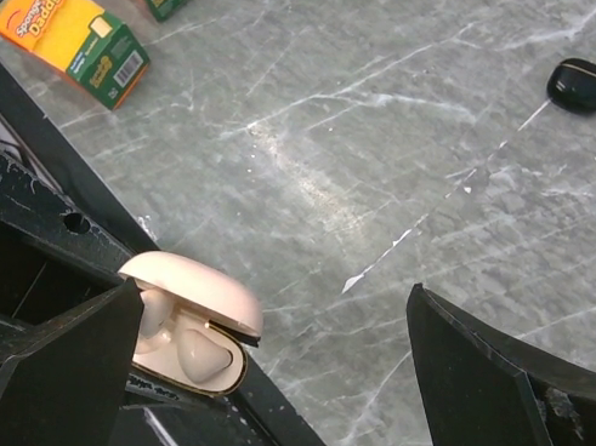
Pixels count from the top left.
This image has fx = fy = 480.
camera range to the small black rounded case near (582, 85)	0.44 metres
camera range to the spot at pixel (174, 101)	0.50 metres
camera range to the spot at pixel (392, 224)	0.45 metres
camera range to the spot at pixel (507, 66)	0.47 metres
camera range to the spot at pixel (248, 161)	0.48 metres
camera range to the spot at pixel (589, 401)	0.06 metres
